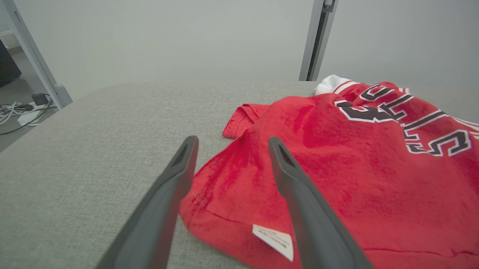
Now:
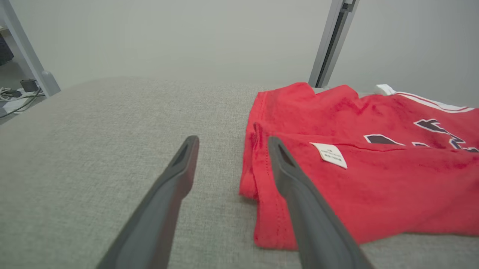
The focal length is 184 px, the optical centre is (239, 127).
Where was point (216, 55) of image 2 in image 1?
[213, 59]
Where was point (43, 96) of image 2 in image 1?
[54, 108]
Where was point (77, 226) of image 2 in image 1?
[118, 183]
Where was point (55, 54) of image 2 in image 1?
[66, 68]
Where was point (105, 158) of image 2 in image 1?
[131, 141]
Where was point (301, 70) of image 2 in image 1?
[290, 68]
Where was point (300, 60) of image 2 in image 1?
[289, 58]
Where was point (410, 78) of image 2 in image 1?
[393, 68]
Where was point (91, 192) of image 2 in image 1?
[124, 163]
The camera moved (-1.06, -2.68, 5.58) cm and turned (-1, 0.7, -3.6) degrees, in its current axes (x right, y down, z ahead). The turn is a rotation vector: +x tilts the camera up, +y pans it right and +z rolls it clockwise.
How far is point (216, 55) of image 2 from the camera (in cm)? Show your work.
Match in image 1: (213, 59)
Lens distortion: small
Corrected for the turn = (213, 59) rotated by (1, -0.7, 3.6) degrees = (215, 54)
Parallax in x = 215 - 216 = -1 px, too small to triangulate
Estimated depth ~ 60.7 cm
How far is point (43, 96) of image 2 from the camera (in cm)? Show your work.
Match in image 1: (54, 108)
Lens distortion: too large to triangulate
Estimated depth ~ 88.2 cm
